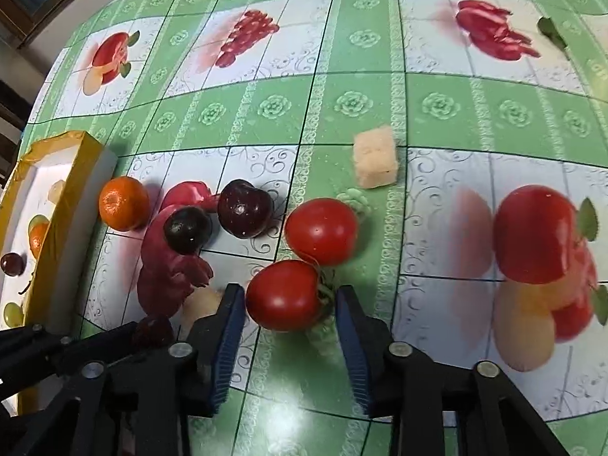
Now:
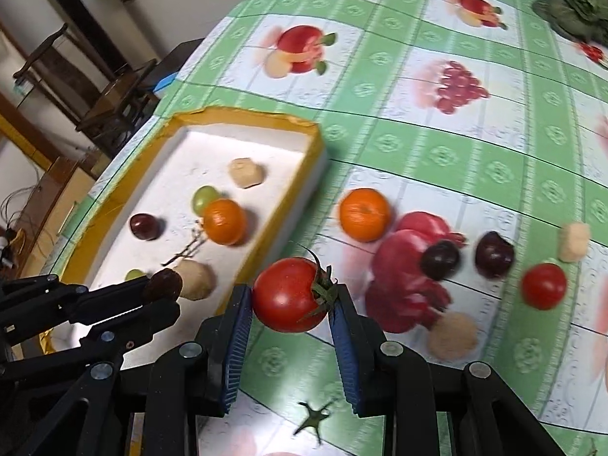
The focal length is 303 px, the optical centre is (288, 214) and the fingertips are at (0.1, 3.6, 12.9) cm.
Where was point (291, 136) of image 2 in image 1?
[74, 150]
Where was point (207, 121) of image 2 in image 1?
[40, 156]
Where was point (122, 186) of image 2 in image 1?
out of view
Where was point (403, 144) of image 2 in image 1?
[178, 116]
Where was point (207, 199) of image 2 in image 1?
[33, 227]
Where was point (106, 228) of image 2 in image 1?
out of view
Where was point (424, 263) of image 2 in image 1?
[168, 238]
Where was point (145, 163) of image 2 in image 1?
[8, 209]
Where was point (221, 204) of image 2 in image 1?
[36, 229]
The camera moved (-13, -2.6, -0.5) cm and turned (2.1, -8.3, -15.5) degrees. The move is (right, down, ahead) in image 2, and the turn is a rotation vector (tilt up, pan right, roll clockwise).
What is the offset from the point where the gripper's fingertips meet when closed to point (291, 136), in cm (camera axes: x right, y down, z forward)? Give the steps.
Same point in image 1: (74, 150)
Lens distortion: too large to triangulate
Depth by eye ≈ 24.8 cm
Right of the camera ≈ 0.3 cm
Down from the camera ≈ -6.6 cm
Offset = (right, down, depth) − fingertips = (0.3, -6.6, 24.8) − (0.1, 3.6, 12.9) = (0.2, -10.2, 11.9) cm
Between the fingers? no
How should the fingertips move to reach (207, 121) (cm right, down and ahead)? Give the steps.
Same point in image 1: (40, 156)
Lens distortion: too large to triangulate
Depth by eye ≈ 29.5 cm
Right of the camera ≈ -8.3 cm
Down from the camera ≈ -9.6 cm
Offset = (right, down, depth) − fingertips = (-8.3, -9.6, 29.5) − (0.1, 3.6, 12.9) = (-8.4, -13.2, 16.6) cm
Between the fingers? no
